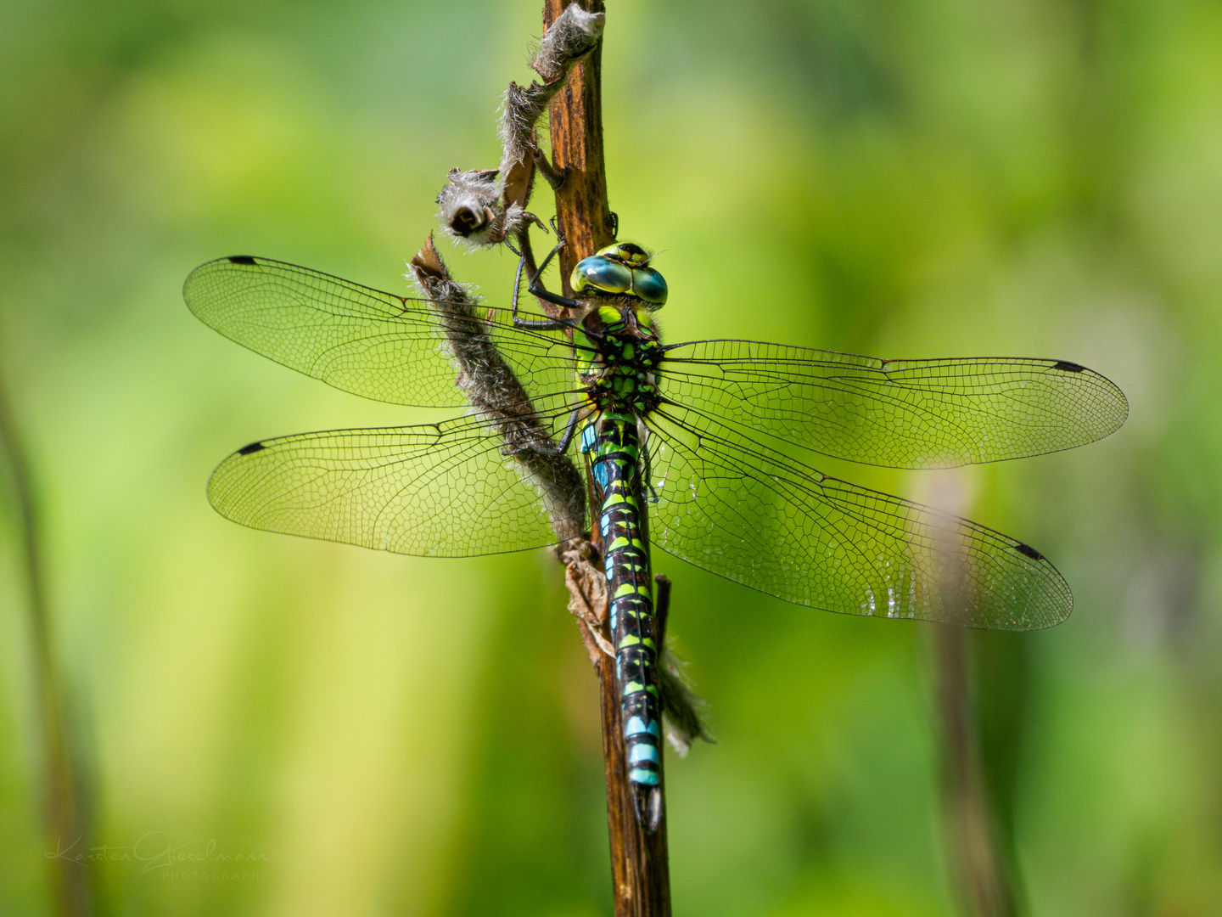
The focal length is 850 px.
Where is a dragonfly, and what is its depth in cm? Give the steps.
Location: (646, 447)
Opposite edges: (191, 308), (1107, 433)
Span in pixels = sqrt((1107 - 191)^2 + (433 - 308)^2) = 924 px
True span ≈ 10.4 cm
Depth = focal length * true span / span in pixels = 850 * 10.4 / 924 = 9.6 cm
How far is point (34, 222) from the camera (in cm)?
12.6
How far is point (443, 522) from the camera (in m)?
0.09
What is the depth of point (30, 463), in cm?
11.3
